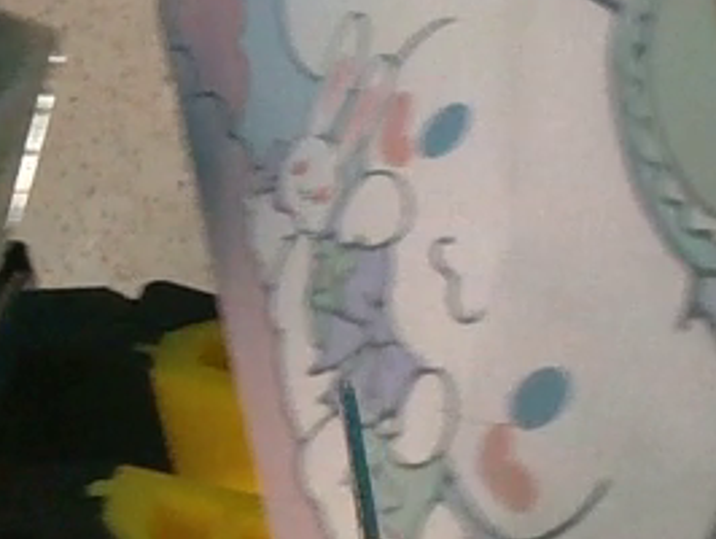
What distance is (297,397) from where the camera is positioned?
13.7cm

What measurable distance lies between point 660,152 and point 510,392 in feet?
0.096

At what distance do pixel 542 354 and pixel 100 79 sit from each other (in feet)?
0.920

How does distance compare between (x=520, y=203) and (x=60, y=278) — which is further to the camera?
(x=60, y=278)

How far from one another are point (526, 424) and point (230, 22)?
83 millimetres

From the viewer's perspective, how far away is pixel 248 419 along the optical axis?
5.67 inches

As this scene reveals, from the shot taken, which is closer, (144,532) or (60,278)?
(144,532)

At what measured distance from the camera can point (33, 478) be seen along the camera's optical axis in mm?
153

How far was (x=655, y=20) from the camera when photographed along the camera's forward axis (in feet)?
0.341

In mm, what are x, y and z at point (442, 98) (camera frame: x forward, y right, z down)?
(124, 10, -20)

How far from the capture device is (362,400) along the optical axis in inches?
5.03

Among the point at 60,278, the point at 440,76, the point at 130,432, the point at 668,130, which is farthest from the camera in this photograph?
the point at 60,278

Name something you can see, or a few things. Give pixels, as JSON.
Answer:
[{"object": "key", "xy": [372, 524]}]

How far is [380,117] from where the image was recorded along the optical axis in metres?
0.131

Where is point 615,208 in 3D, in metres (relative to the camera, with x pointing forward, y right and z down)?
(0.105, 0.026, -0.006)

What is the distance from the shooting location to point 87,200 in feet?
1.149

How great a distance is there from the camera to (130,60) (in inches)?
13.55

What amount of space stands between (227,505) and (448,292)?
55 millimetres
